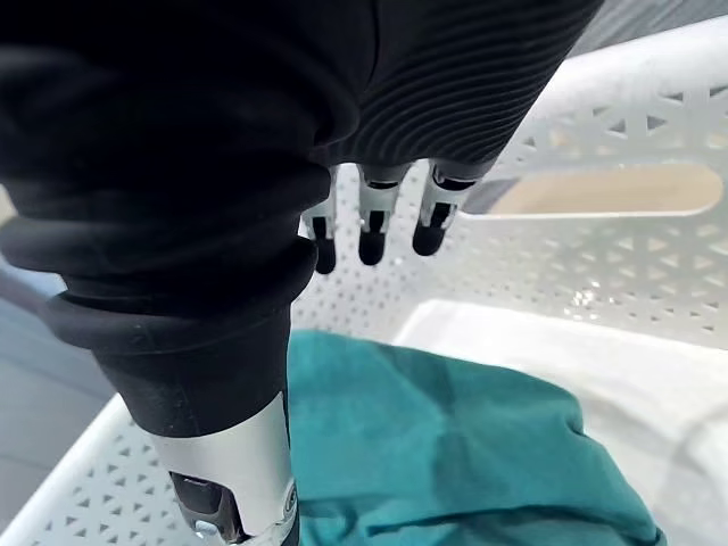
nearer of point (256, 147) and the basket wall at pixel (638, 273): Point (256, 147).
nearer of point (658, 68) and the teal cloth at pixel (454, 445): Point (658, 68).
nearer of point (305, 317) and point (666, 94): Point (666, 94).
